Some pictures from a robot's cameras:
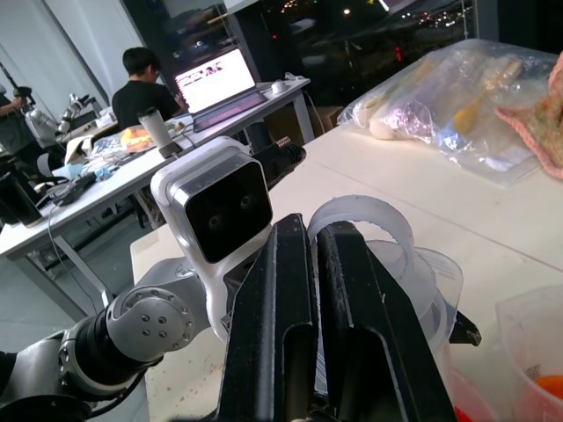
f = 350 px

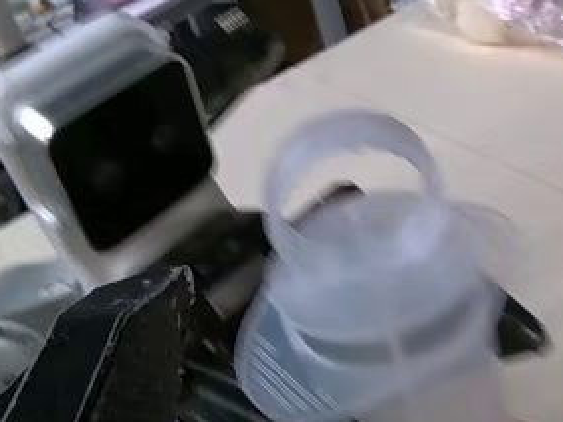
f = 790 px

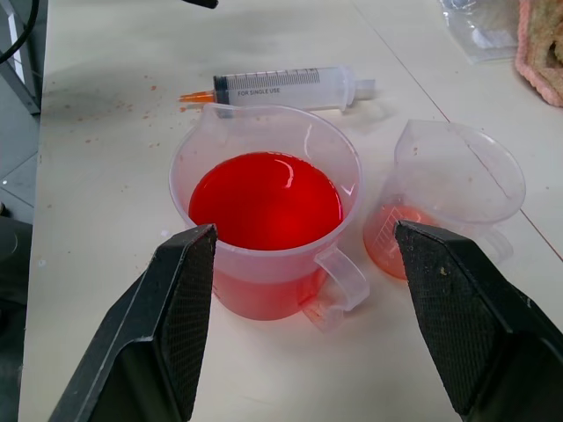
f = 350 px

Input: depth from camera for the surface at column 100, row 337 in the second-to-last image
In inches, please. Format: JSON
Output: {"result_in": 3.0}
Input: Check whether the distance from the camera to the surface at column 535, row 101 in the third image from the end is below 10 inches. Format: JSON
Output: {"result": false}
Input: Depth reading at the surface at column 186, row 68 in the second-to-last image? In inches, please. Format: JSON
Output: {"result_in": 7.5}
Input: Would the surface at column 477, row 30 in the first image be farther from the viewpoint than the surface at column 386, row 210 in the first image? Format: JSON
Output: {"result": true}
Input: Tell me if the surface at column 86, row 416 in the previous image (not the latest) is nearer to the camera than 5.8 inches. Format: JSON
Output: {"result": true}
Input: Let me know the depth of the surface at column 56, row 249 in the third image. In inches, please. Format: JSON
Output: {"result_in": 9.9}
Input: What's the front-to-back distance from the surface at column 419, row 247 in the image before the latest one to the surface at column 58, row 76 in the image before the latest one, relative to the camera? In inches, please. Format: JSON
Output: {"result_in": 2.2}
